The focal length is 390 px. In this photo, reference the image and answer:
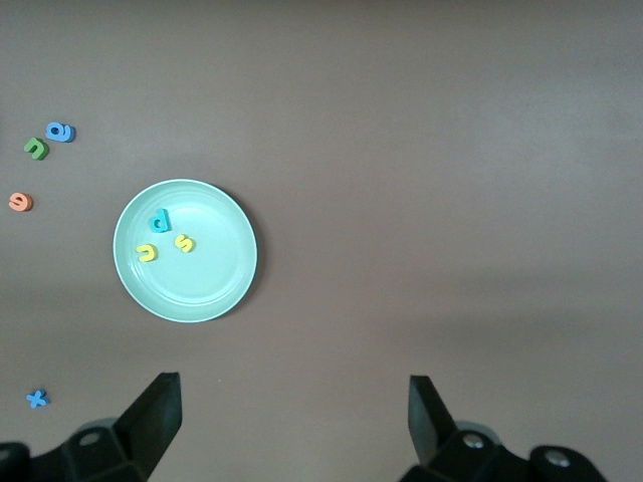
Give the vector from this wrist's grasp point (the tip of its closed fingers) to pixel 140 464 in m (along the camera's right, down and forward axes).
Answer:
(-0.044, 0.007, -0.048)

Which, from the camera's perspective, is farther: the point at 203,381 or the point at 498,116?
the point at 203,381

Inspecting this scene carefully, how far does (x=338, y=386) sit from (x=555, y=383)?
317 mm

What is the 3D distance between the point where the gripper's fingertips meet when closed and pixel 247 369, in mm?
440

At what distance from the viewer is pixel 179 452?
23.30 inches

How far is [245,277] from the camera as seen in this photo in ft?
1.765

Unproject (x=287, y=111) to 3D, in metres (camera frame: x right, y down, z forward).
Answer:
(-0.049, -0.178, 0.527)

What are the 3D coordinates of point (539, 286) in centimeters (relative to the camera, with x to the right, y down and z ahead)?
(30.4, 6.2, 54.7)

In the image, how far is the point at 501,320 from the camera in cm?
55.4

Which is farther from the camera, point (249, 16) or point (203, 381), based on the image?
point (203, 381)

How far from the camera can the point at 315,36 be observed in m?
0.515

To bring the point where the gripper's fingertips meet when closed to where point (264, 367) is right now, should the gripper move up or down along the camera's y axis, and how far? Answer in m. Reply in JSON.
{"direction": "down", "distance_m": 0.123}

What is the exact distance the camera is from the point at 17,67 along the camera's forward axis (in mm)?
528

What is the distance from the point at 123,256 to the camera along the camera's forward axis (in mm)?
537

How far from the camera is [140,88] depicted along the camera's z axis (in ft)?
1.735

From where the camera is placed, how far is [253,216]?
546 mm

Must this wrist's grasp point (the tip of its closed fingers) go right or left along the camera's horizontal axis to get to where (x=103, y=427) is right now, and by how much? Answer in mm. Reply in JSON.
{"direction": "left", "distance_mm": 53}

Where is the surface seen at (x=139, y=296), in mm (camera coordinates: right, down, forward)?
(-259, 76, 542)

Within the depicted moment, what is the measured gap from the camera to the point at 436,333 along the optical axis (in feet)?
1.833

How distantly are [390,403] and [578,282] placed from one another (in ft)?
1.047

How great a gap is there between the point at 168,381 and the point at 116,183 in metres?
0.490

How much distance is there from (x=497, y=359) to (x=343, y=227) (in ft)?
0.973

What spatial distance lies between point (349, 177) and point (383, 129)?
3.12 inches

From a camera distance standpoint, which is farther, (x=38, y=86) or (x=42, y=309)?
(x=42, y=309)

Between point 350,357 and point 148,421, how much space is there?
468 millimetres
